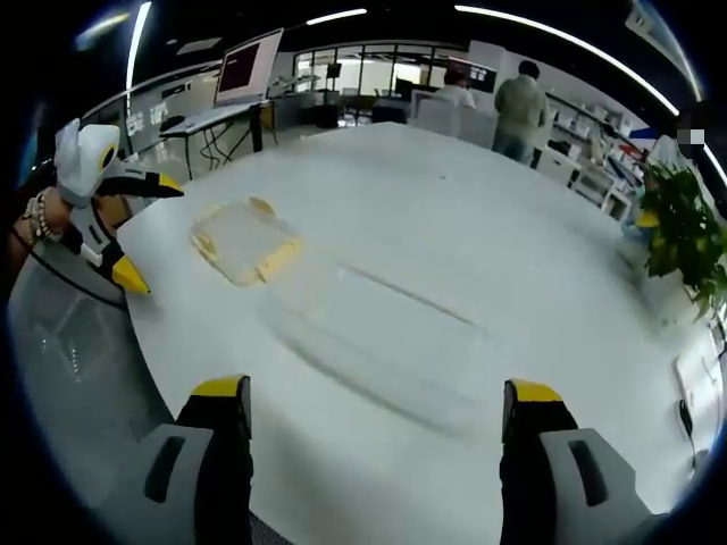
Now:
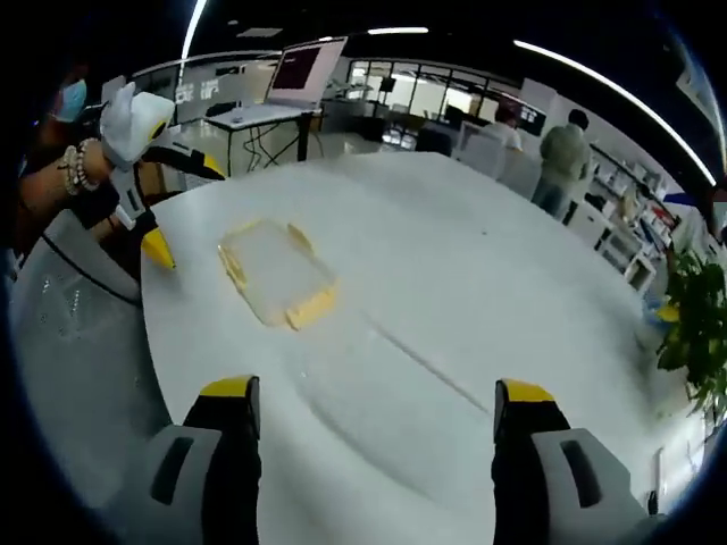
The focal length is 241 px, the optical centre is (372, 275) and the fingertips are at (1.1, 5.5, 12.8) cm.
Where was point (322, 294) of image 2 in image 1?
[286, 246]
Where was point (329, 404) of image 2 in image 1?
[306, 337]
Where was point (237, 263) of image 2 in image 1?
[208, 238]
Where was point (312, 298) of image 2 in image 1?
[277, 250]
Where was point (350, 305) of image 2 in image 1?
[317, 252]
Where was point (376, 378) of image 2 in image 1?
[352, 309]
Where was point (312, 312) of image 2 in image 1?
[279, 262]
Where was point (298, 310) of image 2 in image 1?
[266, 263]
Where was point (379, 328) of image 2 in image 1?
[350, 267]
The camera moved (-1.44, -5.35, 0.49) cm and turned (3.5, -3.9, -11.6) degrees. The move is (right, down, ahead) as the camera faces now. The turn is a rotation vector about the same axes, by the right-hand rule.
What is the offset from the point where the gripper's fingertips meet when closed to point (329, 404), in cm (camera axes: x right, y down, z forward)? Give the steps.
In image 1: (306, 337)
Lens distortion: too large to triangulate
Depth ≈ 18.3 cm
Right of the camera ≈ -3.6 cm
Down from the camera ≈ 11.1 cm
From the fingertips = (right, down, depth) - fingertips = (-3.6, 11.1, 18.3) - (1.1, 5.5, 12.8) = (-4.7, 5.6, 5.5) cm
Between the fingers? no
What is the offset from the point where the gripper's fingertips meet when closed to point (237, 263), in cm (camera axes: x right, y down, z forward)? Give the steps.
In image 1: (208, 238)
Lens distortion: too large to triangulate
Depth ≈ 24.1 cm
Right of the camera ≈ -15.2 cm
Down from the camera ≈ -1.4 cm
From the fingertips = (right, down, depth) - fingertips = (-15.2, -1.4, 24.1) - (1.1, 5.5, 12.8) = (-16.3, -6.9, 11.3) cm
Between the fingers? no
